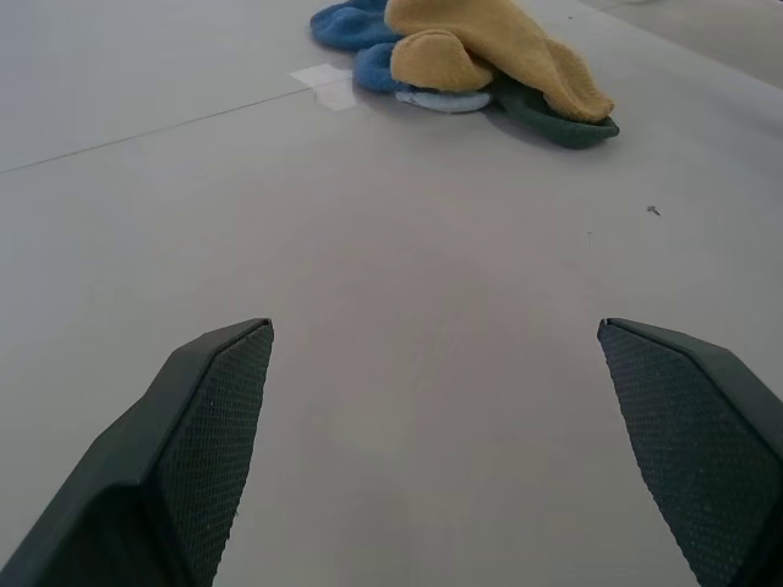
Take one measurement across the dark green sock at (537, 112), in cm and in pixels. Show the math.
True size ≈ 7.8 cm
Endpoints: (493, 95), (604, 139)
Apparent size = sqrt((604 - 493)^2 + (139 - 95)^2) = 119 px
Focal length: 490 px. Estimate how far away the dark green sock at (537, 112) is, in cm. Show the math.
Depth = focal length * true size / apparent size = 490 * 7.8 / 119 = 32.1 cm
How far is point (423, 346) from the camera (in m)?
0.18
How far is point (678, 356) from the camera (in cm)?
7.3
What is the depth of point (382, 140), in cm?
29.0
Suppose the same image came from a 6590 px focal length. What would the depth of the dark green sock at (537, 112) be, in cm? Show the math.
Depth = focal length * true size / apparent size = 6590 * 7.8 / 119 = 431.9 cm
